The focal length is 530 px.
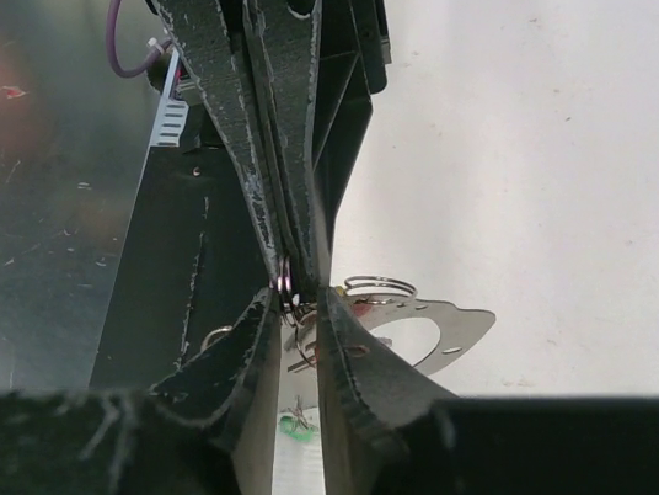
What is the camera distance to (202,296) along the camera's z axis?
432mm

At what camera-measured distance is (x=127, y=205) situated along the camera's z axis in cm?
46.6

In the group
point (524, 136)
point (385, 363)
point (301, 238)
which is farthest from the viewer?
point (524, 136)

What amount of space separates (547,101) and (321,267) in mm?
461

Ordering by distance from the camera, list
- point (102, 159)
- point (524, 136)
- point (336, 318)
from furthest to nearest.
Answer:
point (524, 136) → point (102, 159) → point (336, 318)

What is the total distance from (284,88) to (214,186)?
33.9cm

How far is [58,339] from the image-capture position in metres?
0.412

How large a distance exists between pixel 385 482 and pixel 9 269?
0.473m

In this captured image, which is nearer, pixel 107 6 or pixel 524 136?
pixel 524 136

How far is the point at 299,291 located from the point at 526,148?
41.4 cm

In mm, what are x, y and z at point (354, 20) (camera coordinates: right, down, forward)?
(8, -78, 180)

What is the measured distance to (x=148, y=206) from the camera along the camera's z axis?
0.464m

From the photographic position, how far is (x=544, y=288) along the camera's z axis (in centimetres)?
45.3

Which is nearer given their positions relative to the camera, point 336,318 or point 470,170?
point 336,318

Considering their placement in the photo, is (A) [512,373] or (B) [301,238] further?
(A) [512,373]

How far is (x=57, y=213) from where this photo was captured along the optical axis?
45.9 centimetres

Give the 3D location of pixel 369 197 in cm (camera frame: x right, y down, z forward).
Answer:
(3.5, -4.5, 48.1)

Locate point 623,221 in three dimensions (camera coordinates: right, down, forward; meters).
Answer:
(0.263, -0.024, 0.486)

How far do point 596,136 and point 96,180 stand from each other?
0.479 meters

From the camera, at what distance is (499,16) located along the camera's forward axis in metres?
0.589

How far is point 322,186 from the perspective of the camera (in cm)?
19.1

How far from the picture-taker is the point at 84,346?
41.1 cm

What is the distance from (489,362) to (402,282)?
91 mm
